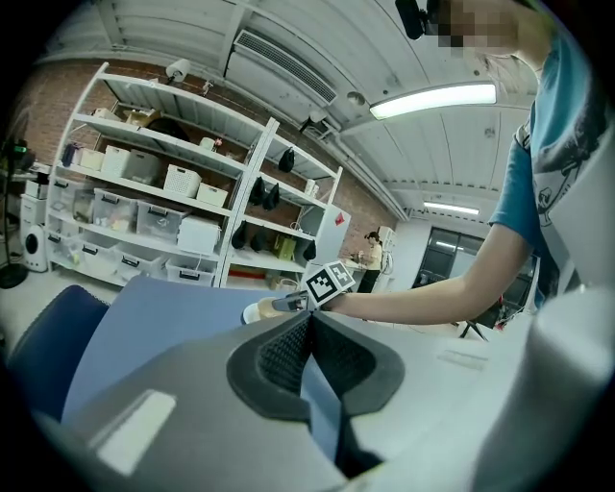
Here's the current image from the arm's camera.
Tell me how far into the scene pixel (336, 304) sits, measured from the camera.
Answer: 283 millimetres.
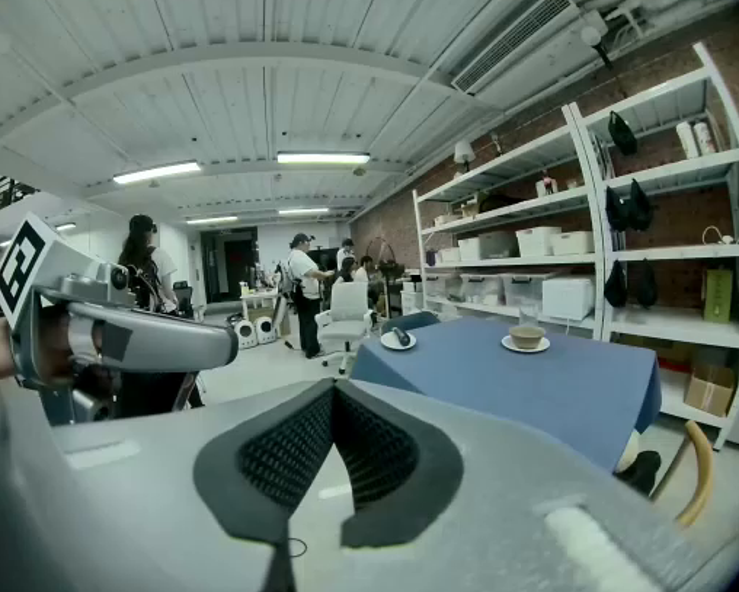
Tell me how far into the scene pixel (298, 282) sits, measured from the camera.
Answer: 2479 millimetres.
